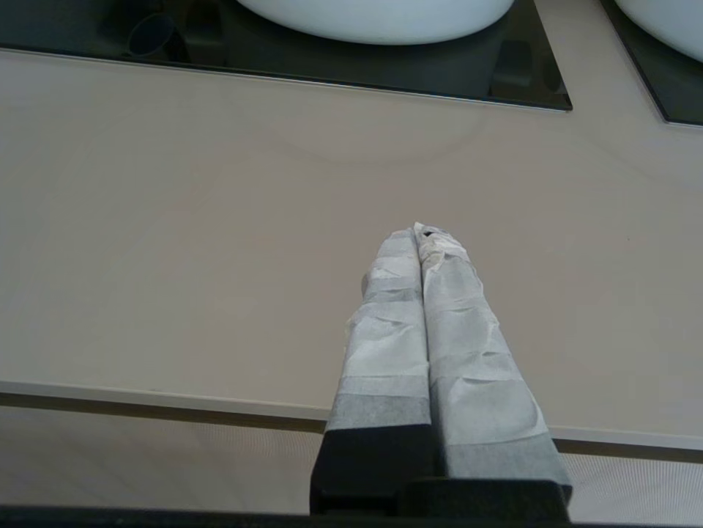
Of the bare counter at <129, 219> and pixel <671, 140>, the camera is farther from pixel <671, 140>.
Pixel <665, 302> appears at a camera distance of 278 mm.
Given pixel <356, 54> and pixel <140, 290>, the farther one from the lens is pixel <356, 54>.
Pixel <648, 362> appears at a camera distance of 254 mm.
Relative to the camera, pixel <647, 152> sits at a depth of 362 mm.
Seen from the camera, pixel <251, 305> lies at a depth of 271 mm.
